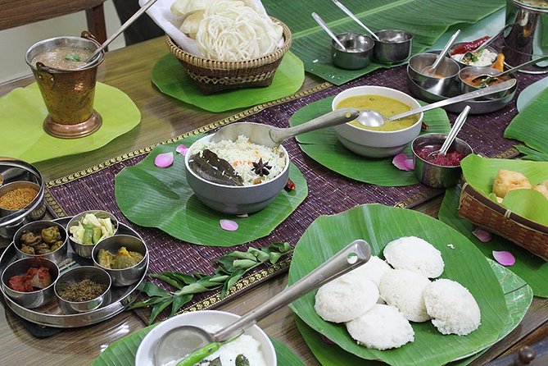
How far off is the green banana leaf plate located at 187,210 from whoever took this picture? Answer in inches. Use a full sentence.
From the lens, the green banana leaf plate located at 187,210 is about 52.2 in away.
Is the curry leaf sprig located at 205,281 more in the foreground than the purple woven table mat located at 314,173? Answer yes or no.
Yes
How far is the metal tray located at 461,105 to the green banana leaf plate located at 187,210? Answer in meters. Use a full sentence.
The green banana leaf plate located at 187,210 lies at a distance from the metal tray located at 461,105 of about 0.530 m.
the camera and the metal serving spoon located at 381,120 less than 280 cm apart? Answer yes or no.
Yes
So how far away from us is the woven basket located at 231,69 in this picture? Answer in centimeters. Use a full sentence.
The camera is separated from the woven basket located at 231,69 by 152.1 cm.
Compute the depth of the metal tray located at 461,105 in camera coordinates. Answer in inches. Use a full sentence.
From the viewpoint of this photo, the metal tray located at 461,105 is 61.9 in away.
